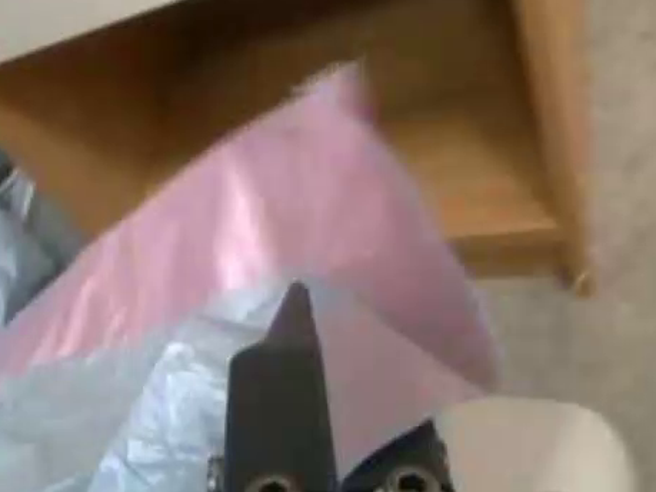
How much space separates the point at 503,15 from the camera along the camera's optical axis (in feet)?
1.846

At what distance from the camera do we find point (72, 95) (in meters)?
0.574

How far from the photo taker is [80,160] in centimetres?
58.1

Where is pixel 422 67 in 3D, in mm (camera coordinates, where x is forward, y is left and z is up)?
(572, -74, 108)

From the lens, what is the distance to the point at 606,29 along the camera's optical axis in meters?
0.636

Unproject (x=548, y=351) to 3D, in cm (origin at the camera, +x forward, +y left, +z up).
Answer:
(52.5, -15.9, -5.7)

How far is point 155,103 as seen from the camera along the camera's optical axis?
681mm

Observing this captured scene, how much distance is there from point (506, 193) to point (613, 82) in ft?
0.582

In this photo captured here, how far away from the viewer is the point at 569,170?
462 millimetres

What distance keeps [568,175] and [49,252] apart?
1.762 feet

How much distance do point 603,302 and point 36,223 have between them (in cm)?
58.5

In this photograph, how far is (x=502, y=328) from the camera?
1.784 ft

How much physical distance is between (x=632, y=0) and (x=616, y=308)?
23.0cm

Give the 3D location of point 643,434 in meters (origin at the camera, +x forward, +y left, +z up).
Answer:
(0.487, -0.211, -0.095)

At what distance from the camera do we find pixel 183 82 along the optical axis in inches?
26.66

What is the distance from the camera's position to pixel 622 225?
55.7 cm

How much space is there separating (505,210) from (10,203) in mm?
549
